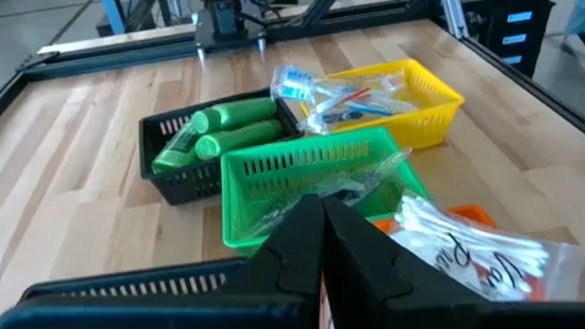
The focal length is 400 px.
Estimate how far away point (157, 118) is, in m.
0.444
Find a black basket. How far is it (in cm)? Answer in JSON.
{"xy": [188, 184], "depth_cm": 38.3}
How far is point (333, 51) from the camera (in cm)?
66.8
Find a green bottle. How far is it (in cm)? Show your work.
Pixel: (260, 133)
Edges: (195, 150), (280, 128)
Size in pixels = √((280 − 195)² + (150 − 128)²) = 88 px
Real size ≈ 9.3 cm
Distance from the camera = focal length × real size ÷ size in pixels = 400 × 9.3 ÷ 88 = 42.3 cm
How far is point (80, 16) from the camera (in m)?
3.896
